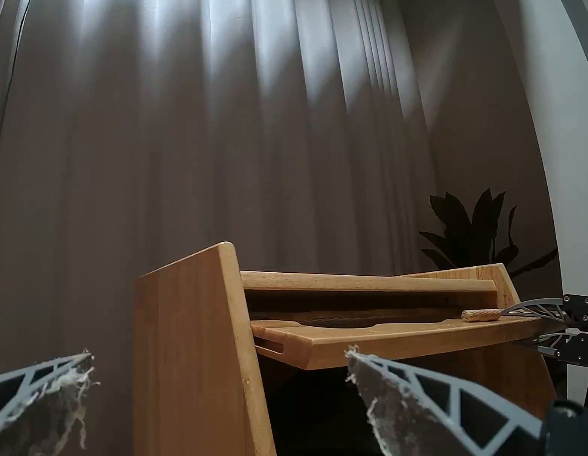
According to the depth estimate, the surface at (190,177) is 1.18 m from the camera.
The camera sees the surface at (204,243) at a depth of 1.14 m.
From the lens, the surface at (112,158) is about 1.04 m away.
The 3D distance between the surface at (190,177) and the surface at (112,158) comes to 0.25 m.
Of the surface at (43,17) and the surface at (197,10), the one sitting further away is the surface at (197,10).
